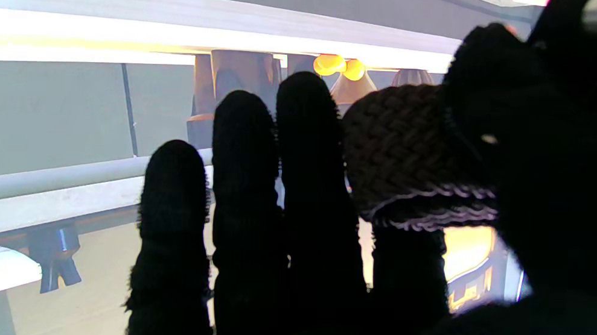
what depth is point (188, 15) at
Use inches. 13.0 inches or so.
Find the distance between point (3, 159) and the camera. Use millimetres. About 264 millimetres from the camera.
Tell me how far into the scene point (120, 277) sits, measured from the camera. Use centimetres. 32.6 centimetres, roughly.
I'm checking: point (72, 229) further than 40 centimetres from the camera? no
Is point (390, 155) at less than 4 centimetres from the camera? no
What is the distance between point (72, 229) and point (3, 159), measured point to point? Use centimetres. approx 7.6 centimetres
